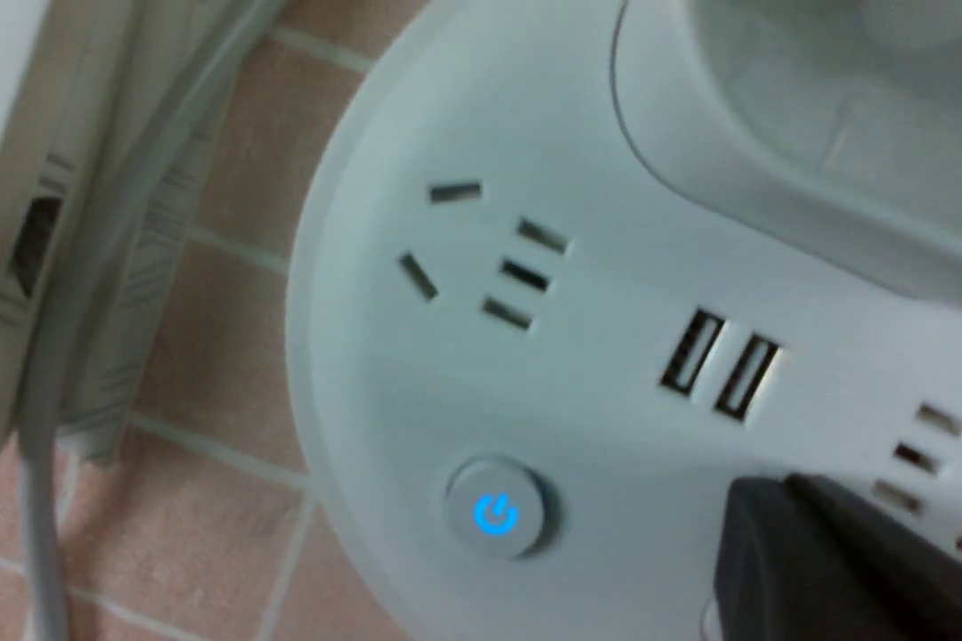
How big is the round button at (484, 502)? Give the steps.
Physical size ≈ 1.5 cm
Opposite edges: (447, 490), (543, 522)
Size in pixels = √((543 − 447)² + (522 − 490)²) = 101 px
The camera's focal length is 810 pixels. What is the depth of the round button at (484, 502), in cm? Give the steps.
Depth = focal length × physical size ÷ size in pixels = 810 × 1.5 ÷ 101 = 12.0 cm
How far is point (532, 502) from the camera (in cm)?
12.3
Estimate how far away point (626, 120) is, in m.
0.113
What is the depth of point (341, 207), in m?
0.122
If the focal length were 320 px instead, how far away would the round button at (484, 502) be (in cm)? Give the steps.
Depth = focal length × physical size ÷ size in pixels = 320 × 1.5 ÷ 101 = 4.8 cm
